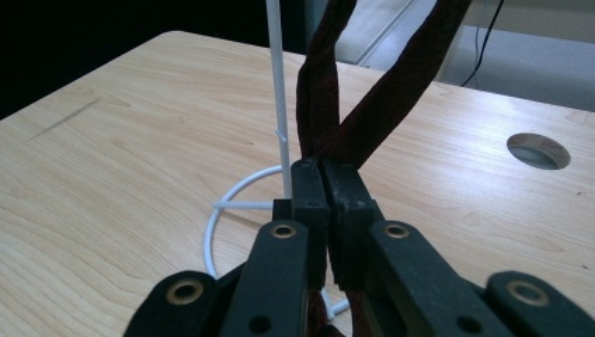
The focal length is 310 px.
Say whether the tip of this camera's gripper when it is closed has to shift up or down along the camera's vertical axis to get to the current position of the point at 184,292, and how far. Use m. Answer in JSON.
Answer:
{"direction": "down", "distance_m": 0.017}

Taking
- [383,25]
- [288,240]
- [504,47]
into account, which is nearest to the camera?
[288,240]

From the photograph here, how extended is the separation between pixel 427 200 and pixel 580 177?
0.133 metres

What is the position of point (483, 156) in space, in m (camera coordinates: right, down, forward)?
(0.170, -0.011, 0.277)

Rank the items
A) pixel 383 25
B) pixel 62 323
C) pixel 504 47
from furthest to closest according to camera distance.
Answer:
1. pixel 383 25
2. pixel 504 47
3. pixel 62 323

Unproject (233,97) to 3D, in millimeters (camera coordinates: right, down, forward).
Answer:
(-75, -84, 362)

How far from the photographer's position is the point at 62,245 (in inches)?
9.23

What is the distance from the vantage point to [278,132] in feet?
0.567

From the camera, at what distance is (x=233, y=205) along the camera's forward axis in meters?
0.244

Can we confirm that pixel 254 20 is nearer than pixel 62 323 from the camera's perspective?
No

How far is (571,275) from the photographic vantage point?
0.199 metres

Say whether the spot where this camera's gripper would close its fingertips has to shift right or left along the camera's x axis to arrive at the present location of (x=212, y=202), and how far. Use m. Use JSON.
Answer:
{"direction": "left", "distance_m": 0.078}

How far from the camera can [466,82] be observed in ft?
4.813

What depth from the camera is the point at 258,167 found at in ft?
0.908

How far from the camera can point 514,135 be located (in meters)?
0.296

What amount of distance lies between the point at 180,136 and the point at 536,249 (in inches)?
12.61

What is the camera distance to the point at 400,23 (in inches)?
82.12

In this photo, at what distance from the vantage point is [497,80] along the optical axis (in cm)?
154.7

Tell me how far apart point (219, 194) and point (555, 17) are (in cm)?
140.0

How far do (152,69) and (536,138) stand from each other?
46.8cm

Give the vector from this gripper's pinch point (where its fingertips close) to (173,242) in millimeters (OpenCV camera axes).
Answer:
(-102, 49, 116)

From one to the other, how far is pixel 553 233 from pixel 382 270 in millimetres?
231

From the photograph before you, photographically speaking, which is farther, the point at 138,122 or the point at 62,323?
the point at 138,122

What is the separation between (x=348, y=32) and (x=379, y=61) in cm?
42.2

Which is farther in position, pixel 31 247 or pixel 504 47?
pixel 504 47

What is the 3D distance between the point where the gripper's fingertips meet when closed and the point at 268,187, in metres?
0.152

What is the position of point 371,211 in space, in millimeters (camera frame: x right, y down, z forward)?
(19, 11, 77)
